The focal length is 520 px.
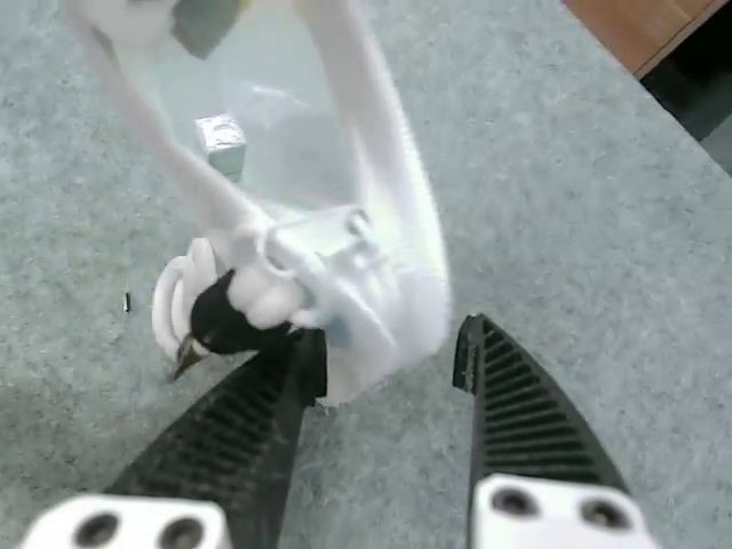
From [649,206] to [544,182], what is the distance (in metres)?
0.084

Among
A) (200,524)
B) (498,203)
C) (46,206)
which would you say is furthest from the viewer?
(498,203)

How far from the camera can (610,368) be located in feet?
1.078

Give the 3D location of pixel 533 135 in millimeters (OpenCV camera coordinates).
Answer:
(125, -95, 372)

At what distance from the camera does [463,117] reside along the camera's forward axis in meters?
0.362

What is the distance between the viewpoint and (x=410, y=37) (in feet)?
1.222

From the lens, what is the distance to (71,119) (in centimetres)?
29.6

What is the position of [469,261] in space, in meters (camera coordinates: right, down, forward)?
(0.070, -0.005, 0.328)

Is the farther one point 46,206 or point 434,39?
point 434,39

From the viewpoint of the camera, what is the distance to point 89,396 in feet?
0.841

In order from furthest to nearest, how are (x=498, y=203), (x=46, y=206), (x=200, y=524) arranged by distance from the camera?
1. (x=498, y=203)
2. (x=46, y=206)
3. (x=200, y=524)

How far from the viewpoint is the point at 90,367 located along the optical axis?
26.0 centimetres

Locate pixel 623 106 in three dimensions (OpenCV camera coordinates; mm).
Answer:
(205, -125, 403)

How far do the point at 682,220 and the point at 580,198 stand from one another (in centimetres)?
8.5

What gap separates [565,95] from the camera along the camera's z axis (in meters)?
0.392

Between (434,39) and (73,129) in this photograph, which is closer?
(73,129)

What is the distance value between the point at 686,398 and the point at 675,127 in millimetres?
212

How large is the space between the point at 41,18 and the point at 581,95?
0.370 metres

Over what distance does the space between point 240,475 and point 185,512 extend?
1.3cm

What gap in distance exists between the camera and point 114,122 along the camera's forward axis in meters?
0.301

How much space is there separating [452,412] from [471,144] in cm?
18.0

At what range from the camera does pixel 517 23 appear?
1.320 ft

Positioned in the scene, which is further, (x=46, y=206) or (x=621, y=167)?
(x=621, y=167)
